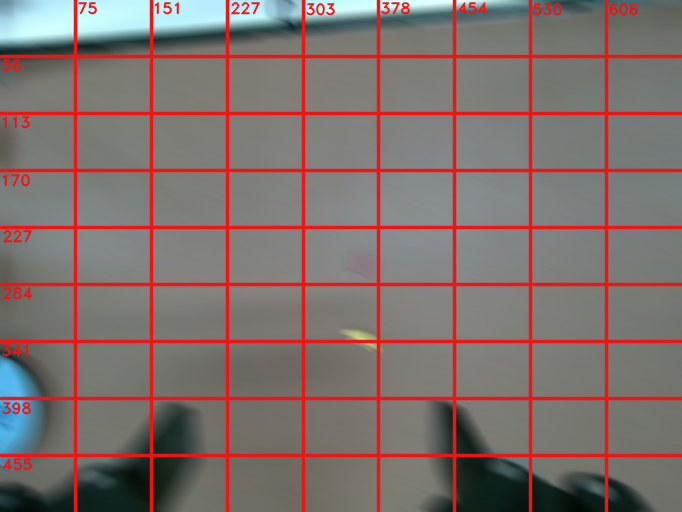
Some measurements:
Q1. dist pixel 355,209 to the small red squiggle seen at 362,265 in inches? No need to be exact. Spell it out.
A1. Three inches

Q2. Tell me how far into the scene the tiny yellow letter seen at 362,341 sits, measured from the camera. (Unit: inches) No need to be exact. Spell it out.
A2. Twenty-five inches

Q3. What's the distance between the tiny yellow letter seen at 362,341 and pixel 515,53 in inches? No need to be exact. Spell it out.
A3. Twenty inches

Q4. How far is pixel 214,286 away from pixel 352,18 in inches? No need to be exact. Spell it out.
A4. Eighteen inches

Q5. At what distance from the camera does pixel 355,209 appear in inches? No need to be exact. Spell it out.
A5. Twenty-five inches

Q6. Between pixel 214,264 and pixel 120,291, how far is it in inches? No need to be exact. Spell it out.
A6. Six inches

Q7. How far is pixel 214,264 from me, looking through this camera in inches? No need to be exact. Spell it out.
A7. Twenty-six inches

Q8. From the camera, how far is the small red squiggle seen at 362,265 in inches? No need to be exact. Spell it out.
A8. Twenty-five inches

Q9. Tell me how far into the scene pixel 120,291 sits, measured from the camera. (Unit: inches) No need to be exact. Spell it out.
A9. Twenty-six inches

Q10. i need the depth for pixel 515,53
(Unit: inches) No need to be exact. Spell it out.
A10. Twenty-five inches

